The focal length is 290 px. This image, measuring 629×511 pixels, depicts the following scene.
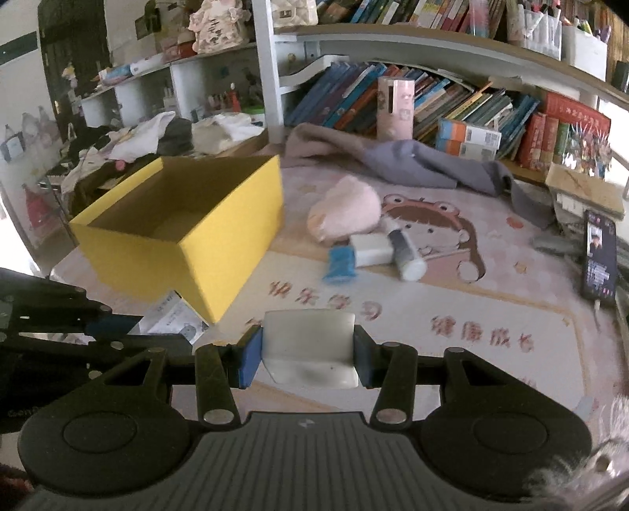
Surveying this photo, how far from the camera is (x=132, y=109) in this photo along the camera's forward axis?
1037 mm

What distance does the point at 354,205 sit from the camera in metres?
0.391

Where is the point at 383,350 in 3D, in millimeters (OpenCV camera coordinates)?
(28, 31, 97)

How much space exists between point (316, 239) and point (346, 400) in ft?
0.756

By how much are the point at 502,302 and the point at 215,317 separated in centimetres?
35.9

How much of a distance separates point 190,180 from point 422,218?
40.6 cm

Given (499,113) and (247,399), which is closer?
(247,399)

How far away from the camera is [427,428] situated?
49 millimetres

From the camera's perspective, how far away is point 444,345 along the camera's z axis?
28.3 cm

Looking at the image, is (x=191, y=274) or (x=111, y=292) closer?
(x=191, y=274)

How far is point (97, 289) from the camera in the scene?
387 millimetres

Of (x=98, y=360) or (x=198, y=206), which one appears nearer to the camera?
(x=98, y=360)

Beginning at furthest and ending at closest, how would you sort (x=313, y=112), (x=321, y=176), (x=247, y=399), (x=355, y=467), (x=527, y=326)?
(x=313, y=112), (x=321, y=176), (x=527, y=326), (x=247, y=399), (x=355, y=467)

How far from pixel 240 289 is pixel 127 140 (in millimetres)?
762

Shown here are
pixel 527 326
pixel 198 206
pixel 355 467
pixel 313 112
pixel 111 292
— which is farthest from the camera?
pixel 313 112

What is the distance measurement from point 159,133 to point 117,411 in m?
0.906

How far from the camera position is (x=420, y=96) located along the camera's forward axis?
582 mm

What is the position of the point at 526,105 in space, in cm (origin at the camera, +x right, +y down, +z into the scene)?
(53.1, -37.4, 47.3)

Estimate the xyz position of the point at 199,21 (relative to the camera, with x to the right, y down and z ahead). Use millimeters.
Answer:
(-279, -646, 552)

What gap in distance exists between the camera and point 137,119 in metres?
1.083

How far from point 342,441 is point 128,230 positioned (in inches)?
19.64

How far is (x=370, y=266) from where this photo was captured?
386 millimetres

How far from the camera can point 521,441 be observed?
0.038 m
